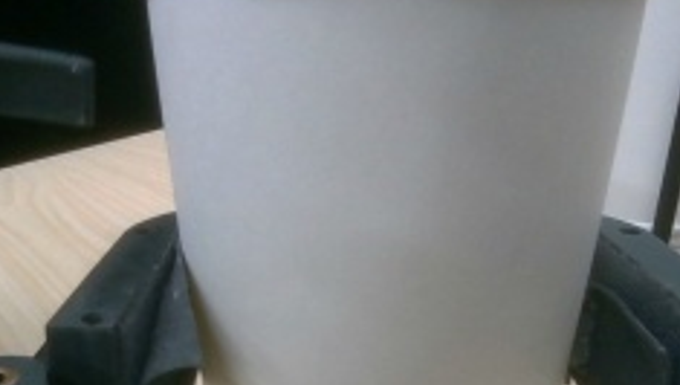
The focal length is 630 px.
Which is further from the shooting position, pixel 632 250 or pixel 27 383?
pixel 632 250

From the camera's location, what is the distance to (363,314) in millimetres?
63

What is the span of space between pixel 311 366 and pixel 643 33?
0.20 m

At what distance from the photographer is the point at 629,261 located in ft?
0.25

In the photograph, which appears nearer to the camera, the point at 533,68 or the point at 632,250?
the point at 533,68

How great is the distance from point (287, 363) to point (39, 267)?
31.5 cm

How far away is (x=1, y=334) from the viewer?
11.10 inches

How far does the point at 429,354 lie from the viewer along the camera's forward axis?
0.07 metres

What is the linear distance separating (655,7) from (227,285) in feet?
0.67

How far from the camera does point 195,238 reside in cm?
7.2

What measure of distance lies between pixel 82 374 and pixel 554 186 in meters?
0.05

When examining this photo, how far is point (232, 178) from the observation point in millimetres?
63

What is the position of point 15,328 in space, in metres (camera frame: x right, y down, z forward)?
(-0.151, 0.063, 0.287)

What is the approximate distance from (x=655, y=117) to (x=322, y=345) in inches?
7.91

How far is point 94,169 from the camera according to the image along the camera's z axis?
475 mm

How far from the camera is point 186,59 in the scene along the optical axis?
2.47 inches

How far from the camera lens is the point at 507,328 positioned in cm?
6.7

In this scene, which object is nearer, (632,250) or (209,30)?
(209,30)

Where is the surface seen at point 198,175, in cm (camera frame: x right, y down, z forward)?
(-1.5, -0.2, 6.7)

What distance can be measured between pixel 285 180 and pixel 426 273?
1.6 centimetres

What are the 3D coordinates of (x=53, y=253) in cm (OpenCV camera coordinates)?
(-16.3, 3.5, 35.2)
